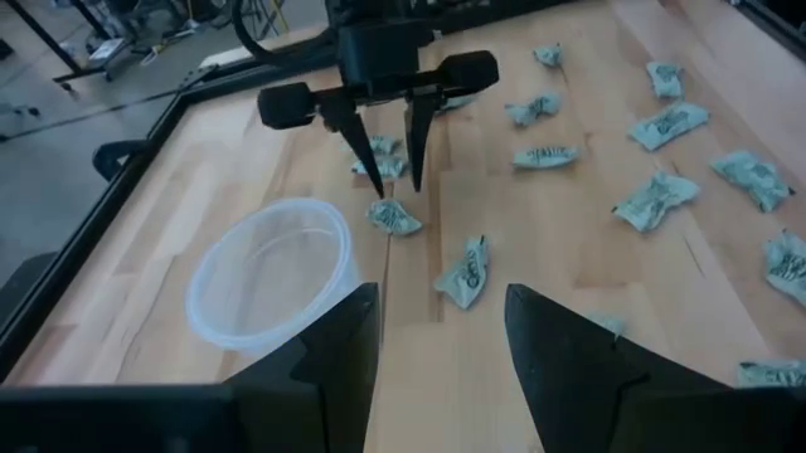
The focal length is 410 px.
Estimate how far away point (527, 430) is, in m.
0.223
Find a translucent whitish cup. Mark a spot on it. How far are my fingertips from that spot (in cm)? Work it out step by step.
Where the fingertips would meet: pixel (444, 301), depth: about 11.0 cm
Translucent whitish cup: pixel (275, 276), depth: about 29.3 cm
Forward = object depth - fingertip depth = 29.3 - 11.0 = 18.3 cm
Right of the fingertips: about -10.5 cm
Down from the fingertips: about 1.4 cm
Total distance = sqrt(forward^2 + right^2 + down^2) = sqrt(18.3^2 + (-10.5)^2 + 1.4^2) = 21.1 cm
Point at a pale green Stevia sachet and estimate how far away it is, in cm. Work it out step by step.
Position in the image: (462, 281)
Edges: (451, 296), (487, 246)
Apparent size = sqrt((487 - 451)^2 + (296 - 246)^2) = 62 px
Real size: about 4.5 cm
Depth = focal length * real size / apparent size = 410 * 4.5 / 62 = 29.8 cm
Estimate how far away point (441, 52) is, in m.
0.535
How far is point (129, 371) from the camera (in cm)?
33.0
